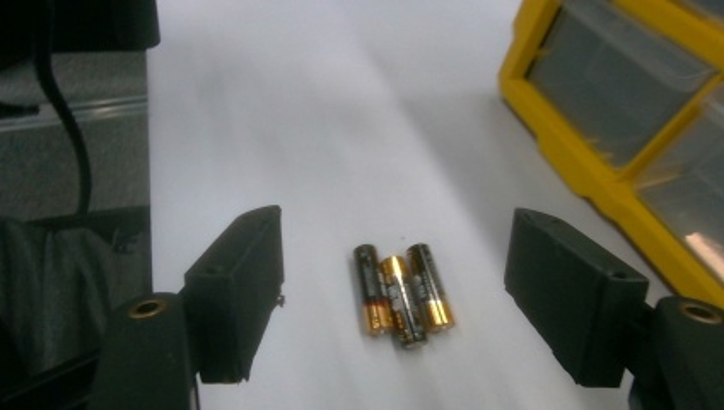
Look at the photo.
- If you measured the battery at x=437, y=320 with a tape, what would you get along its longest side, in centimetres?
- approximately 4.7 cm
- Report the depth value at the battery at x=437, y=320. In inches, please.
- approximately 7.4 in
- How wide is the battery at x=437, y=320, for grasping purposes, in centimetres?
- approximately 1.5 cm
